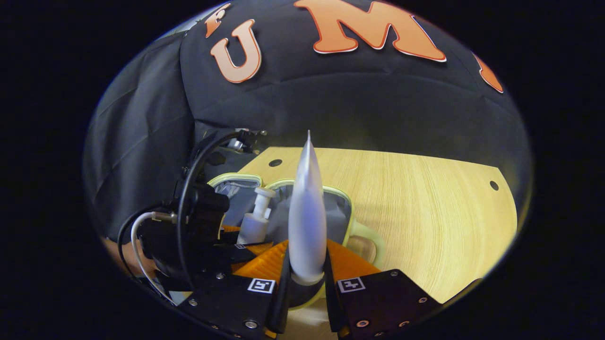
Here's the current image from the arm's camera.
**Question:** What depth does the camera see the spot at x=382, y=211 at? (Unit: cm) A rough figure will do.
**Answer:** 30 cm

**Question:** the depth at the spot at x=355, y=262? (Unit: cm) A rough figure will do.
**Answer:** 9 cm

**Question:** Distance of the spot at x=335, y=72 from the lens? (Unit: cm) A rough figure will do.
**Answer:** 31 cm

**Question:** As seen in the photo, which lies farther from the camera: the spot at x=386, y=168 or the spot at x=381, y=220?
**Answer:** the spot at x=386, y=168

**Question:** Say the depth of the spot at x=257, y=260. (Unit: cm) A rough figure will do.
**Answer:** 10 cm

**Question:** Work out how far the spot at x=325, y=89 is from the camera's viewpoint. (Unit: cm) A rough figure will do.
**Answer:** 36 cm

